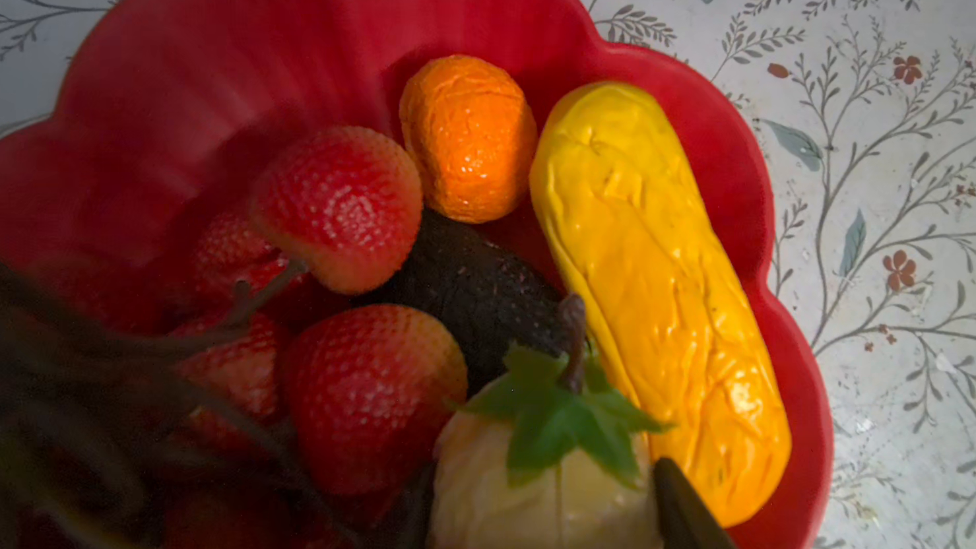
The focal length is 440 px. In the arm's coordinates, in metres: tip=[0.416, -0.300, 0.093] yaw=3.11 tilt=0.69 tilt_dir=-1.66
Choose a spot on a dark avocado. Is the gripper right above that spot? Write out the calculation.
Dark avocado: pixel (480, 287)
Spot straight below the gripper: (540, 486)
Gap right in the picture: about -0.015 m
Gap up in the picture: about 0.043 m
Picture right, in the arm's axes = (cos(yaw), sin(yaw)) = (cos(3.11), sin(3.11)) = (-1.000, 0.032)
Picture up, in the arm's axes = (-sin(yaw), cos(yaw)) = (-0.032, -1.000)
Move = gap right * picture right + gap up * picture up = -0.015 * (-1.000, 0.032) + 0.043 * (-0.032, -1.000) = (0.014, -0.043) m
Target = tip + move = (0.416, -0.300) + (0.014, -0.043) = (0.430, -0.343) m
Length of the move = sqrt(0.014^2 + (-0.043)^2) = 0.045 m
Lined up (within 0.02 m)? 0.045 >= 0.02, so no
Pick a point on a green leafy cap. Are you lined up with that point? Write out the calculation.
Green leafy cap: pixel (560, 423)
Spot straight below the gripper: (540, 486)
Gap right in the picture: about 0.003 m
Gap up in the picture: about 0.015 m
Picture right, in the arm's axes = (cos(yaw), sin(yaw)) = (cos(3.11), sin(3.11)) = (-1.000, 0.032)
Picture up, in the arm's axes = (-sin(yaw), cos(yaw)) = (-0.032, -1.000)
Move = gap right * picture right + gap up * picture up = 0.003 * (-1.000, 0.032) + 0.015 * (-0.032, -1.000) = (-0.003, -0.015) m
Target = tip + move = (0.416, -0.300) + (-0.003, -0.015) = (0.413, -0.315) m
Length of the move = sqrt((-0.003)^2 + (-0.015)^2) = 0.015 m
Lined up (within 0.02 m)? 0.015 < 0.02, so yes
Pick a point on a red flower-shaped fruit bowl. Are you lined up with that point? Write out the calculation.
Red flower-shaped fruit bowl: pixel (321, 5)
Spot straight below the gripper: (540, 486)
Gap right in the picture: about -0.069 m
Gap up in the picture: about 0.128 m
Picture right, in the arm's axes = (cos(yaw), sin(yaw)) = (cos(3.11), sin(3.11)) = (-1.000, 0.032)
Picture up, in the arm's axes = (-sin(yaw), cos(yaw)) = (-0.032, -1.000)
Move = gap right * picture right + gap up * picture up = -0.069 * (-1.000, 0.032) + 0.128 * (-0.032, -1.000) = (0.065, -0.130) m
Target = tip + move = (0.416, -0.300) + (0.065, -0.130) = (0.481, -0.430) m
Length of the move = sqrt(0.065^2 + (-0.130)^2) = 0.145 m
Lined up (within 0.02 m)? 0.145 >= 0.02, so no
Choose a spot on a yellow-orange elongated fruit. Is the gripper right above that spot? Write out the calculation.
Yellow-orange elongated fruit: pixel (658, 300)
Spot straight below the gripper: (540, 486)
Gap right in the picture: about 0.032 m
Gap up in the picture: about 0.038 m
Picture right, in the arm's axes = (cos(yaw), sin(yaw)) = (cos(3.11), sin(3.11)) = (-1.000, 0.032)
Picture up, in the arm's axes = (-sin(yaw), cos(yaw)) = (-0.032, -1.000)
Move = gap right * picture right + gap up * picture up = 0.032 * (-1.000, 0.032) + 0.038 * (-0.032, -1.000) = (-0.033, -0.037) m
Target = tip + move = (0.416, -0.300) + (-0.033, -0.037) = (0.383, -0.337) m
Length of the move = sqrt((-0.033)^2 + (-0.037)^2) = 0.050 m
Lined up (within 0.02 m)? 0.050 >= 0.02, so no
